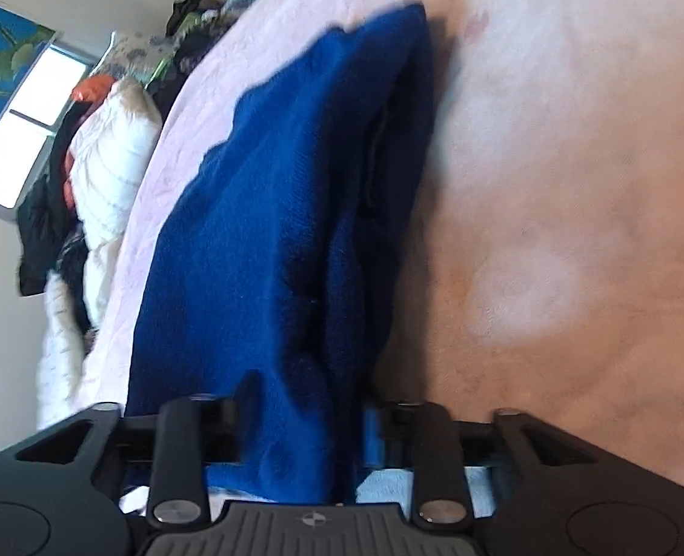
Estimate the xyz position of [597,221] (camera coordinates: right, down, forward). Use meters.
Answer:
(0.071, -0.015, 0.111)

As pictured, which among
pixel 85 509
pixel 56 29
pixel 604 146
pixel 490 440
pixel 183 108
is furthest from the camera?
pixel 56 29

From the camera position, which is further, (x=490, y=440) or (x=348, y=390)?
(x=348, y=390)

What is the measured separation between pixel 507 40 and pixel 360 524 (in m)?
0.178

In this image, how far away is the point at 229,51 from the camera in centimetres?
57.3

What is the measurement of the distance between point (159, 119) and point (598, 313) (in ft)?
2.608

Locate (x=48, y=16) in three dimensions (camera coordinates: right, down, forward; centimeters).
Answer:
(-166.6, -151.7, 186.3)

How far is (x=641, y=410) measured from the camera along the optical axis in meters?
0.086

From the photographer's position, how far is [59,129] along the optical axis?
35.30 inches

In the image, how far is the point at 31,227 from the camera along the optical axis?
987mm

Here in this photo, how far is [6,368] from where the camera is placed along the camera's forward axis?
5.237 ft

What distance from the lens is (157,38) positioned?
6.437 feet

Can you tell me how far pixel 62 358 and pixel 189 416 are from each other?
97.0 cm

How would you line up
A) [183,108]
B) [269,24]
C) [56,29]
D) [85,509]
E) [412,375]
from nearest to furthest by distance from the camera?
1. [85,509]
2. [412,375]
3. [269,24]
4. [183,108]
5. [56,29]

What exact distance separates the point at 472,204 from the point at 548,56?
2.56 inches

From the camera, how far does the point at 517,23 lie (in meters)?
0.156

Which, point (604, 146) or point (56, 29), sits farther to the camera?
point (56, 29)

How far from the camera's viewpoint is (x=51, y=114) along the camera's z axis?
1895 mm

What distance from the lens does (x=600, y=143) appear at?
115 millimetres

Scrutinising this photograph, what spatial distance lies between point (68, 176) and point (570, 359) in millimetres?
1091

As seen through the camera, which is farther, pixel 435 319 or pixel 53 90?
pixel 53 90

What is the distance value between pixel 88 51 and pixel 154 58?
0.571 m

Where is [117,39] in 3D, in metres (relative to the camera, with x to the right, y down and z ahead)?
(-1.127, -1.222, 1.861)
